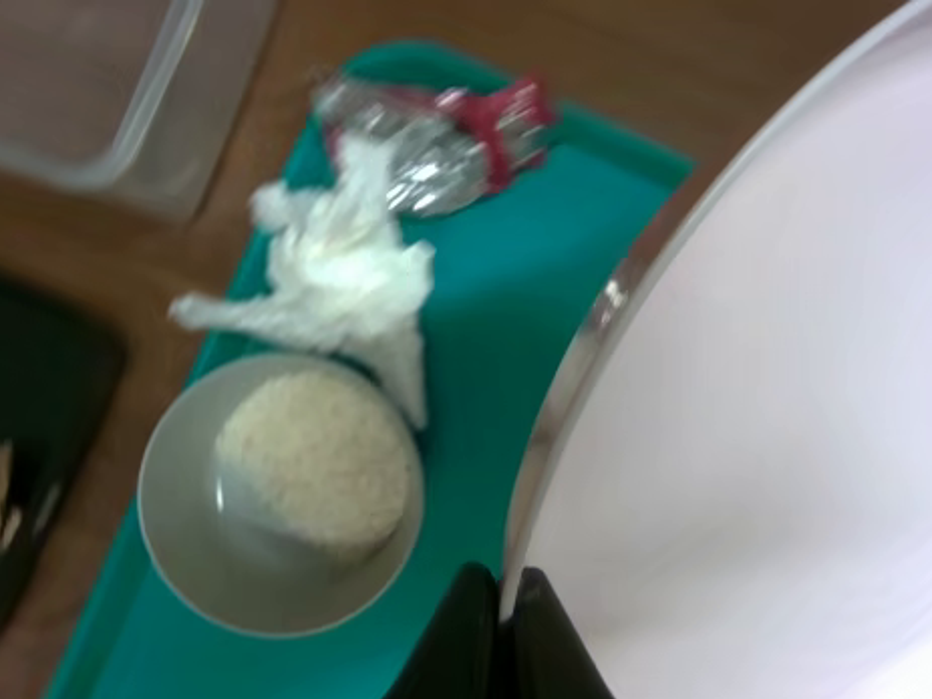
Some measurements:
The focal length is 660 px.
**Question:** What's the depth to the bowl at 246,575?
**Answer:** 11.7 in

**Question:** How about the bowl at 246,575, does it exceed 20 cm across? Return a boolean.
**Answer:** False

